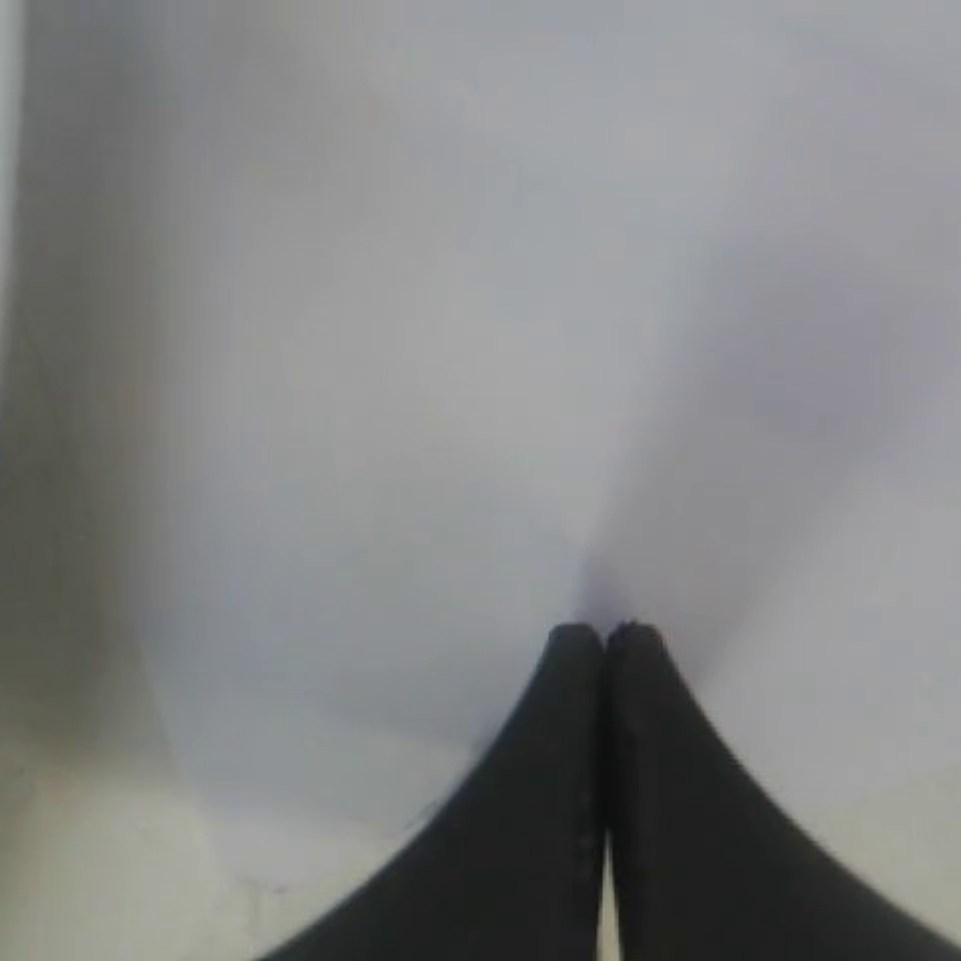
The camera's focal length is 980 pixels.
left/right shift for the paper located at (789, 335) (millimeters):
24 to the right
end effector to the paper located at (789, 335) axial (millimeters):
21
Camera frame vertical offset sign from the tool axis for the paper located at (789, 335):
up
